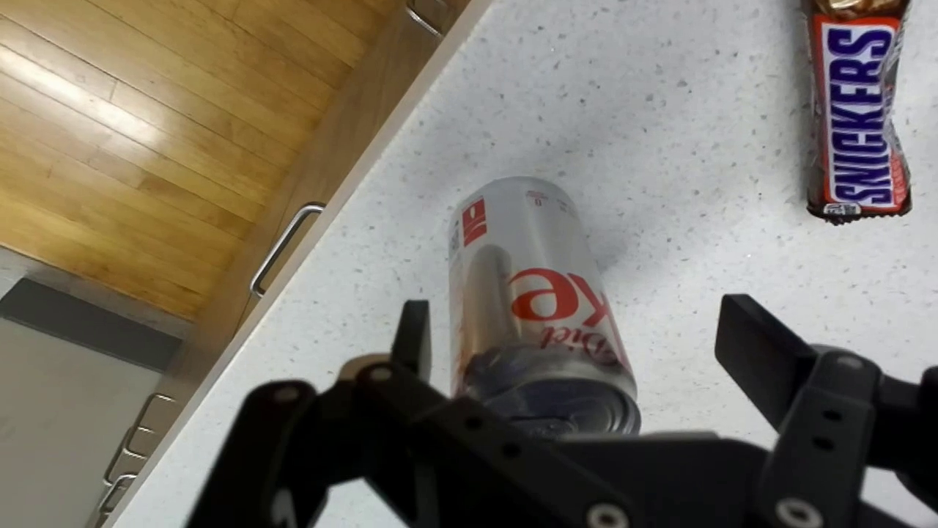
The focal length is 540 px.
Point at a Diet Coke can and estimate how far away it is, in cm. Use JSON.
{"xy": [542, 367], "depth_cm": 15.0}
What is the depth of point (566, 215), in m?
0.21
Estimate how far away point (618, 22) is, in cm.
18.2
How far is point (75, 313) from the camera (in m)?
1.31
